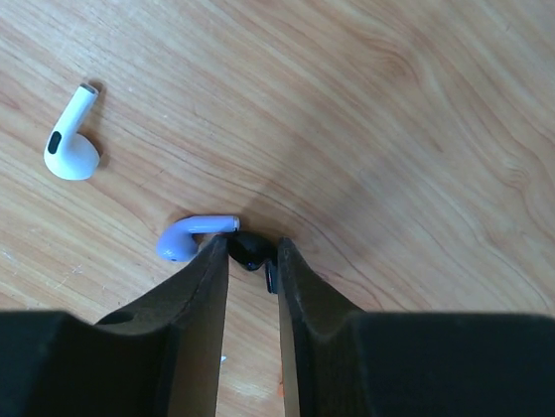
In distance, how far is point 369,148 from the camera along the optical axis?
0.423ft

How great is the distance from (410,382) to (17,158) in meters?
0.153

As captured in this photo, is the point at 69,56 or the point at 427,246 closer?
the point at 69,56

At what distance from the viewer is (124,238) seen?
0.506 ft

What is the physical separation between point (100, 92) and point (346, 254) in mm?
106

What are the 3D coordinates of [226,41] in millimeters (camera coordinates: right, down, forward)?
(-15, -50, 113)

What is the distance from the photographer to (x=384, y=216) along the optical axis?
0.143 meters

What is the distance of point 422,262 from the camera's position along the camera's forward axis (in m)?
0.153

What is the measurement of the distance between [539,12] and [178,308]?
4.82 inches

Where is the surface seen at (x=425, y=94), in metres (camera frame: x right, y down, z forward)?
(0.046, -0.035, 0.119)

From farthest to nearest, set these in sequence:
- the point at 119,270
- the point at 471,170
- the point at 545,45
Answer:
the point at 119,270 → the point at 471,170 → the point at 545,45

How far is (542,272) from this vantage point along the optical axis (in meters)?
0.153

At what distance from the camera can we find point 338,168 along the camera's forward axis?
0.134 metres

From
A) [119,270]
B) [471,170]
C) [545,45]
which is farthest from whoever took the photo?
[119,270]

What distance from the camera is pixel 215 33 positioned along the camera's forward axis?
11.2 centimetres

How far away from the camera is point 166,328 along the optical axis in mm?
66

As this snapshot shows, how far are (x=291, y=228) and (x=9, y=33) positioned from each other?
11.2cm

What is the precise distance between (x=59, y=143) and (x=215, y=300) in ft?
0.228

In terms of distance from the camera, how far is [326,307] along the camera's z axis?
83 millimetres

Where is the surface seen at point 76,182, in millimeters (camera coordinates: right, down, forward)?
(-75, -10, 141)

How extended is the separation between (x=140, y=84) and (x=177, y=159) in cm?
2.7

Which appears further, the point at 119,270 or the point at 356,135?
the point at 119,270

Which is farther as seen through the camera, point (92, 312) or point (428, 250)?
point (92, 312)
